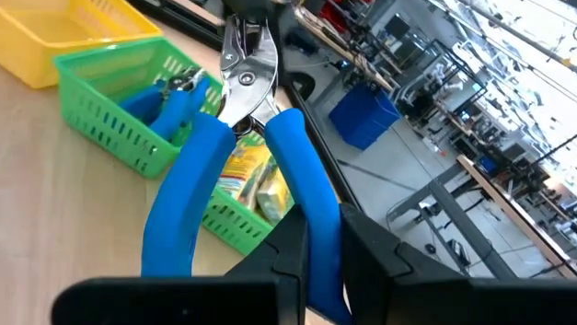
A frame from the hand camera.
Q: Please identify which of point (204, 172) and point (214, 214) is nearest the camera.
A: Point (204, 172)
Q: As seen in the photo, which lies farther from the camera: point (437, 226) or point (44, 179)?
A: Point (437, 226)
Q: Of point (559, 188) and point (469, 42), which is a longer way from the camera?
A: Point (469, 42)
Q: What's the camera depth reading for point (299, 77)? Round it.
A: 69 centimeters
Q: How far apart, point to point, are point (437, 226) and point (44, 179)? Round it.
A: 315 centimeters
